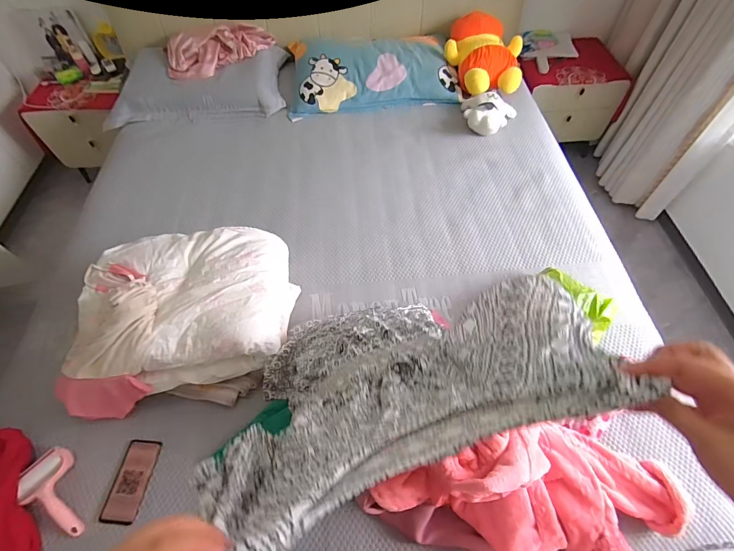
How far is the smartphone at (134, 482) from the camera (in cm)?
81.9
